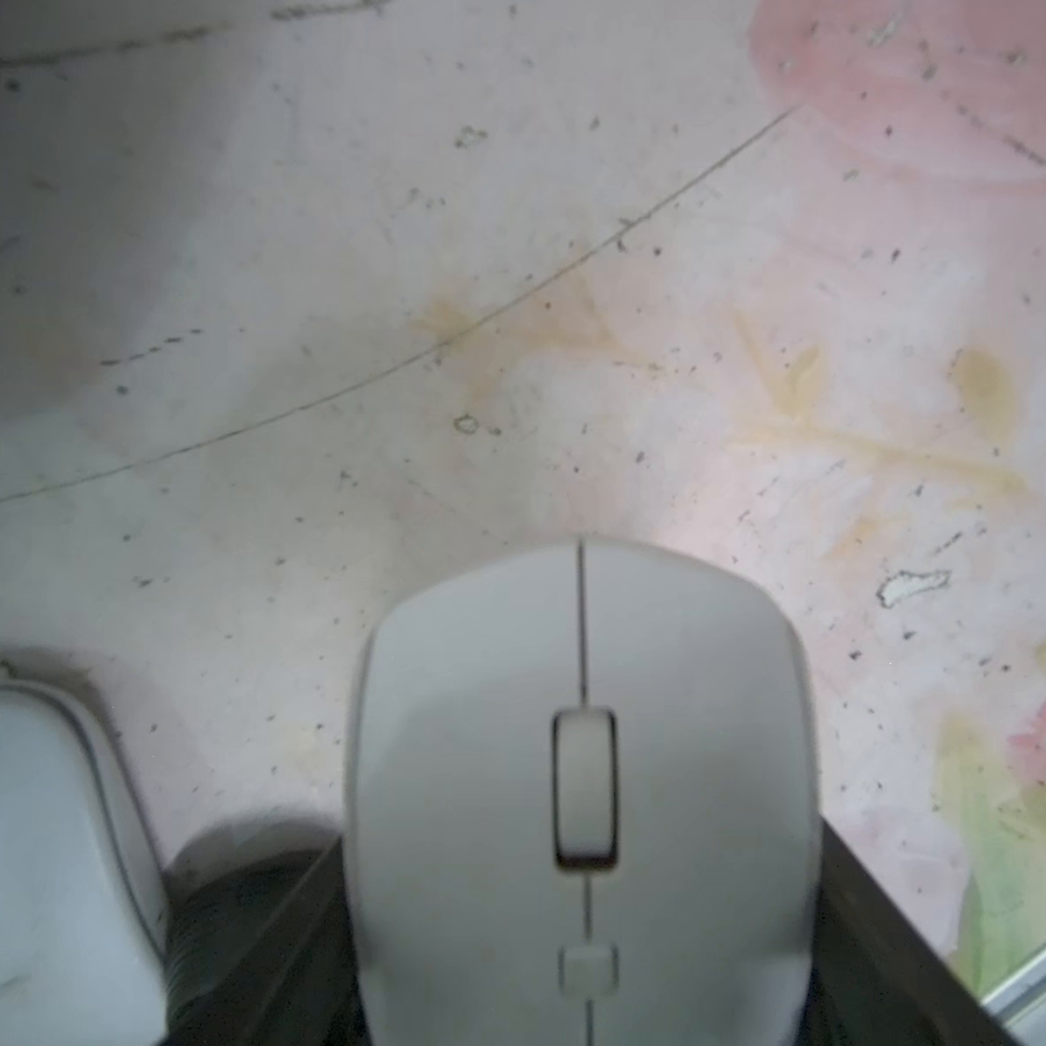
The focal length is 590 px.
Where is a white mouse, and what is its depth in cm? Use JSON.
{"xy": [585, 842], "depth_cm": 6.6}
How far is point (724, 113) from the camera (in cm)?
11.2
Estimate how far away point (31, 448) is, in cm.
12.3
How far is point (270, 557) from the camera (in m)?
0.134
